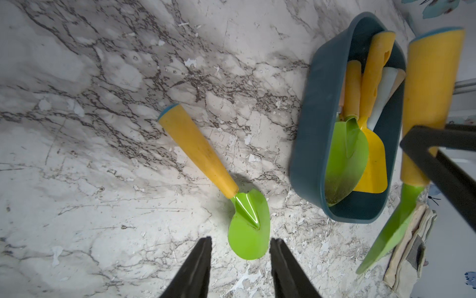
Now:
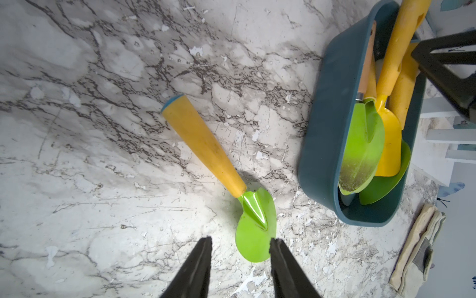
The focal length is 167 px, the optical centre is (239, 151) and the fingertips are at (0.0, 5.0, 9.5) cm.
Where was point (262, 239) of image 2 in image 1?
[255, 238]
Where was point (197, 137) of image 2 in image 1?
[191, 143]
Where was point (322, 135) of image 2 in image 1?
[310, 139]
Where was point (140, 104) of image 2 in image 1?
[139, 113]
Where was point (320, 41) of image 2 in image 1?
[307, 50]
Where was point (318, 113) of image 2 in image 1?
[306, 118]
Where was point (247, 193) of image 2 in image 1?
[239, 194]
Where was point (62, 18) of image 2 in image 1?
[68, 37]
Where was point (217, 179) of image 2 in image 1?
[211, 181]
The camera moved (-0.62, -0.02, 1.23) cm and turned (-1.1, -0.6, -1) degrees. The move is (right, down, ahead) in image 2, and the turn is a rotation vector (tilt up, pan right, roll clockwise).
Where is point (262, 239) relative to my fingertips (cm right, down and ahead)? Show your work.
Same point in image 1: (255, 238)
Lens distortion: small
With the camera's turn undone = (255, 238) rotated by (1.1, 0.6, 1) degrees = (255, 234)
Parallax in x = 255 - 262 = -7 px, too small to triangulate
Estimated depth: about 18.1 cm
Right of the camera: about 2.4 cm
Down from the camera: about 8.8 cm
Offset = (right, down, depth) - fingertips = (2.4, 8.8, 18.1) - (0.0, 5.0, 9.5) = (2.4, 3.8, 8.6) cm
Between the fingers? no
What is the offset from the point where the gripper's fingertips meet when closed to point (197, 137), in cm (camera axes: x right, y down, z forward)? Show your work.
Same point in image 1: (191, 143)
Lens distortion: small
With the camera's turn undone = (191, 143) rotated by (1.1, 0.6, 1) degrees = (193, 139)
Parallax in x = 193 - 197 = -4 px, too small to triangulate
Estimated depth: about 14.2 cm
Right of the camera = (x - centre x) * depth / focal length = (197 - 239) * 14.2 / 167 = -3.6 cm
Down from the camera = (y - centre y) * depth / focal length = (137 - 151) * 14.2 / 167 = -1.2 cm
Offset = (right, down, depth) - fingertips = (-3.6, -1.2, 14.2) - (0.0, 5.0, 9.5) = (-3.6, -6.2, 4.7) cm
Between the fingers? no
